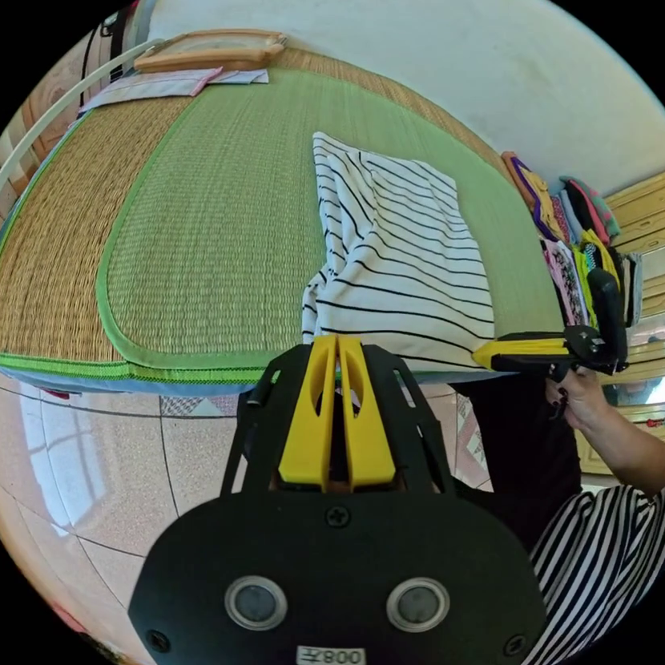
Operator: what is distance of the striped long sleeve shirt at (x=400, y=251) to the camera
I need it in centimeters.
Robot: approx. 29.7 centimeters
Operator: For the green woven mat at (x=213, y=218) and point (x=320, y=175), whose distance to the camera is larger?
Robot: point (x=320, y=175)
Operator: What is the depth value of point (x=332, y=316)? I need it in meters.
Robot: approx. 0.226 meters
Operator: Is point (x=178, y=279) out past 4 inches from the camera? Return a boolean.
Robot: true
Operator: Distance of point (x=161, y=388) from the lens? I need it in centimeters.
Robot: approx. 19.5 centimeters
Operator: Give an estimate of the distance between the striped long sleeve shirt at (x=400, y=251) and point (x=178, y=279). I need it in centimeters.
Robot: approx. 27.7 centimeters
